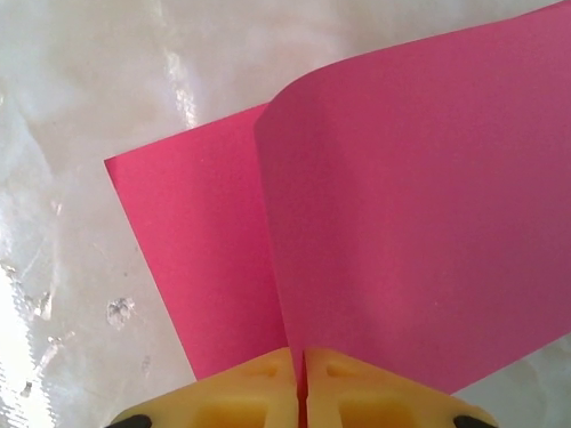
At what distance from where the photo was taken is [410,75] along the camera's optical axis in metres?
0.13

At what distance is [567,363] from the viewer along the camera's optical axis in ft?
0.47

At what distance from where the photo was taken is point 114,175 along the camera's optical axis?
0.12 m

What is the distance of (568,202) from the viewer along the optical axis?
13.7 cm

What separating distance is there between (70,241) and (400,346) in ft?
0.31

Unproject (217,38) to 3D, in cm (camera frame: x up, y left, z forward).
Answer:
(4.7, 1.8, 11.8)

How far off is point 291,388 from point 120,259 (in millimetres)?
64

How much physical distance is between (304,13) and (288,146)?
37mm

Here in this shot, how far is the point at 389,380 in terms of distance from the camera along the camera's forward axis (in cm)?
7.5

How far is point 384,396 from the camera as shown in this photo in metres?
0.07

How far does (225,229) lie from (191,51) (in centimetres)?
4.8

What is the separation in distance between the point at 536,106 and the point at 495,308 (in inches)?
2.49

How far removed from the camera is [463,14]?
0.13m

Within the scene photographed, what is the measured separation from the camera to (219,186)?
0.391ft

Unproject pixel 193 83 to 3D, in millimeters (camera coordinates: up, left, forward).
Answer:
(34, 24, 118)

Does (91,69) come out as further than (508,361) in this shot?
No

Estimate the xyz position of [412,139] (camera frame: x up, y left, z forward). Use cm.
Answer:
(2.1, -3.6, 12.7)

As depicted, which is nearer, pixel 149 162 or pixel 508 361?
pixel 149 162

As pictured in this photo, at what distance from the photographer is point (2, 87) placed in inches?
4.33

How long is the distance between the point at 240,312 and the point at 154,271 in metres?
0.03
